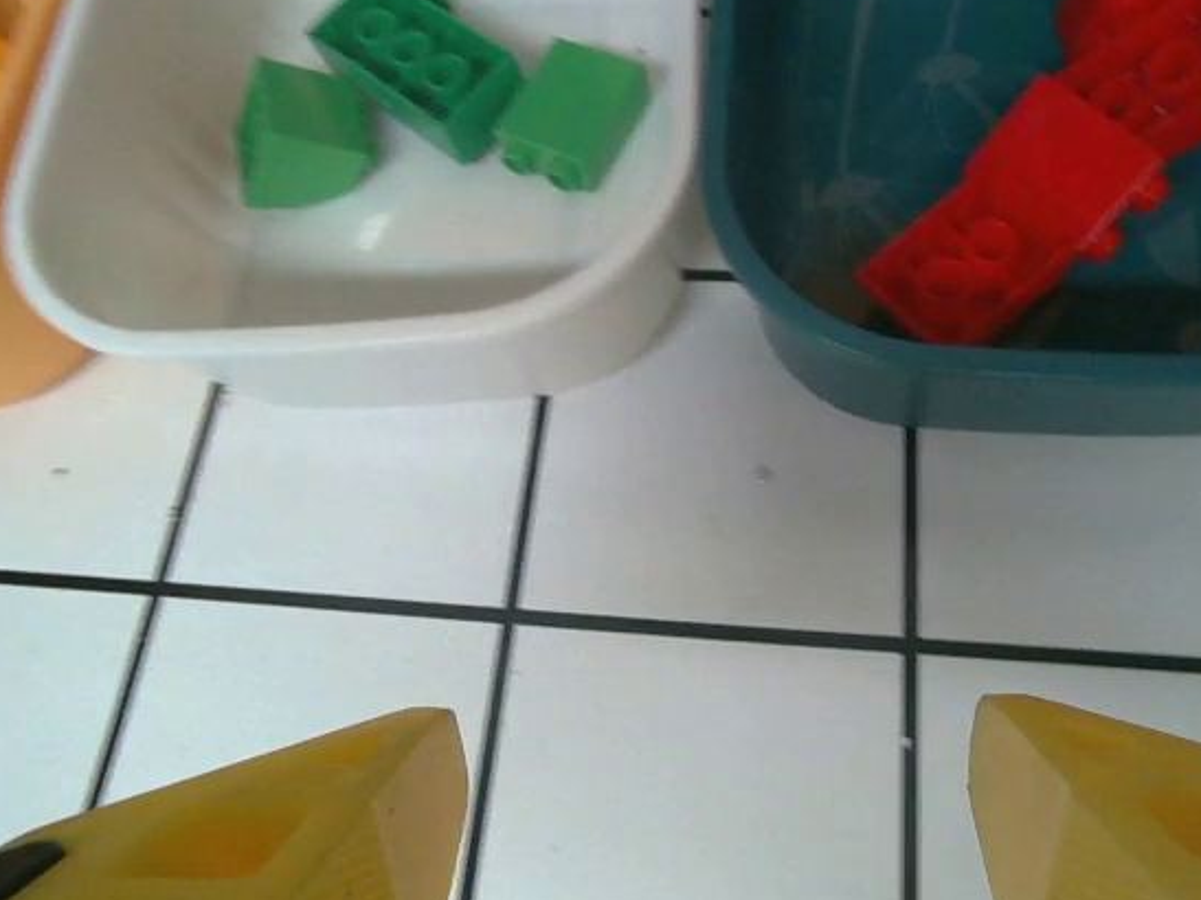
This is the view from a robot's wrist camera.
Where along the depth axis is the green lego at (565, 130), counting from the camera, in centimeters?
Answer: Looks like 25 centimeters.
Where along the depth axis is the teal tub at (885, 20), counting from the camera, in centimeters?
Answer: Looks like 27 centimeters.
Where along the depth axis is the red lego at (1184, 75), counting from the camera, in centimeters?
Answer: Looks like 23 centimeters.
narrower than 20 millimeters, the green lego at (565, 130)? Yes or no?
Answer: No.
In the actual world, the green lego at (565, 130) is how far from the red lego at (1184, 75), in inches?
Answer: Roughly 7 inches.
